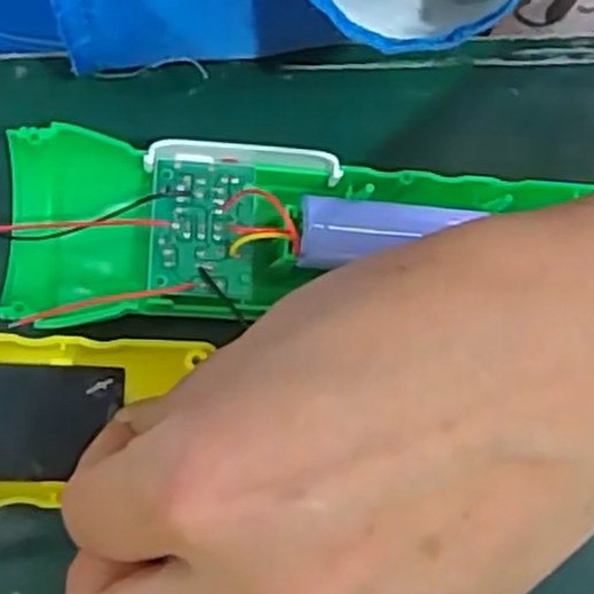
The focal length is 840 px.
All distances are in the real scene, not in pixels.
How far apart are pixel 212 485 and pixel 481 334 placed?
5.0 cm

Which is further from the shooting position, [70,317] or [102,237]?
[102,237]

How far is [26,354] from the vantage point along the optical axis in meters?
0.210

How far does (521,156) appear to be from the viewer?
25.3 cm

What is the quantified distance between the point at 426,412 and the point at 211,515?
1.52 inches

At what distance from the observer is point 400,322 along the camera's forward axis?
0.473 feet

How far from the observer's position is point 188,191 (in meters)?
0.212

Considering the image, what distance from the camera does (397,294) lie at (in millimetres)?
147

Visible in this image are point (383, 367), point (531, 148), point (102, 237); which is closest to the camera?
point (383, 367)

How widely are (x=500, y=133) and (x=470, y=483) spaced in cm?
14.0

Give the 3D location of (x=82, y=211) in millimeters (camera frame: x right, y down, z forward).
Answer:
(-60, -24, 230)

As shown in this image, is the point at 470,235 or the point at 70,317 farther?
the point at 70,317

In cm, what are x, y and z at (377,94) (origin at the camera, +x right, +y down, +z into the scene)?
(2.3, -6.0, 25.4)

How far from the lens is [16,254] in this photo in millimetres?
224

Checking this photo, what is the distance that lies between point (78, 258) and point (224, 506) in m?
0.110

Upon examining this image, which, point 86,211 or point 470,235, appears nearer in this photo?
point 470,235

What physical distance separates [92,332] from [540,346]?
0.377 feet

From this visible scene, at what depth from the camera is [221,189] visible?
21.4cm

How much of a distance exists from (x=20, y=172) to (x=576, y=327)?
0.488ft

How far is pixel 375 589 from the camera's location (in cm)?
14.5

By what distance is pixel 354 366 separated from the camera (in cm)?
14.2

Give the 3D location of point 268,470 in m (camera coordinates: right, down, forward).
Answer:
(-0.005, 0.028, 0.138)

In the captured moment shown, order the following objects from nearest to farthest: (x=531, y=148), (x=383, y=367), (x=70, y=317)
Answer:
(x=383, y=367), (x=70, y=317), (x=531, y=148)
